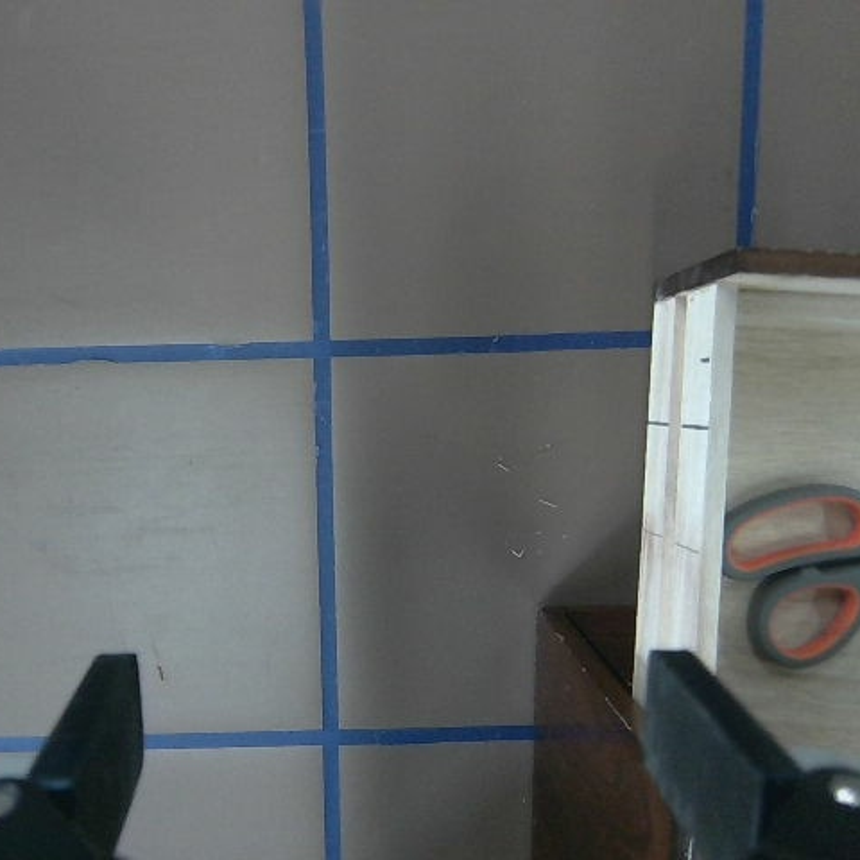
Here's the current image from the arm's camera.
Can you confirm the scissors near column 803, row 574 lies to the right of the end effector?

yes

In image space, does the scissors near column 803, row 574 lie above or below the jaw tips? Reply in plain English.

The scissors near column 803, row 574 appears above the jaw tips in the frame.

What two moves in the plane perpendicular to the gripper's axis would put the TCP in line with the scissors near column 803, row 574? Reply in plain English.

It's 205 mm to the right and 29 mm down.

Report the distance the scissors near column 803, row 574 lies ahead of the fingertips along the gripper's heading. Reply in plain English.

The scissors near column 803, row 574: 212 mm.

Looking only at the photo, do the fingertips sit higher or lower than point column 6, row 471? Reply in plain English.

The fingertips are lower in the photo.

